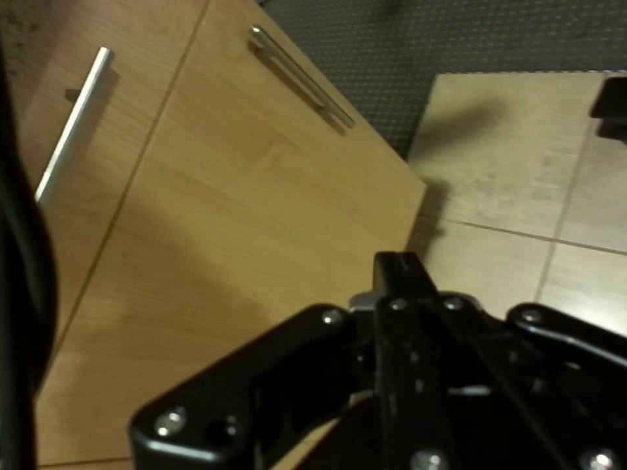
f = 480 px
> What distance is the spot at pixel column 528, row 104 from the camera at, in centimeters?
99.9 cm.
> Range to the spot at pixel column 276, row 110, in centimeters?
58.2 cm.
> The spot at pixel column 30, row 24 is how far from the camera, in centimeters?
32.7 cm.
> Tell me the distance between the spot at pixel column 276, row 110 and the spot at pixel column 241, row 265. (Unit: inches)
7.6 in.
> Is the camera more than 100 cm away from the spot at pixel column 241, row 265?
No.
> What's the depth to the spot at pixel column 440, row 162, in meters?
1.079 m.
